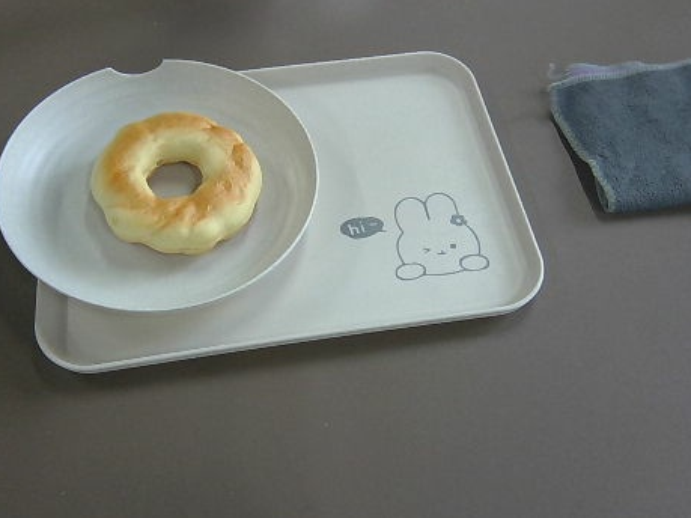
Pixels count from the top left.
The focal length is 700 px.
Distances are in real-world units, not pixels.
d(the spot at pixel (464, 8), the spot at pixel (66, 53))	317 millimetres.
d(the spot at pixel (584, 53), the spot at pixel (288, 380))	350 millimetres.
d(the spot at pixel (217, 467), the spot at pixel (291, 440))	42 millimetres.
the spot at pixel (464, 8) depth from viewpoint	576 millimetres.
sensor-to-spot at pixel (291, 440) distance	384 millimetres.
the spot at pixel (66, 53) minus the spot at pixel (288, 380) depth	137 millimetres.
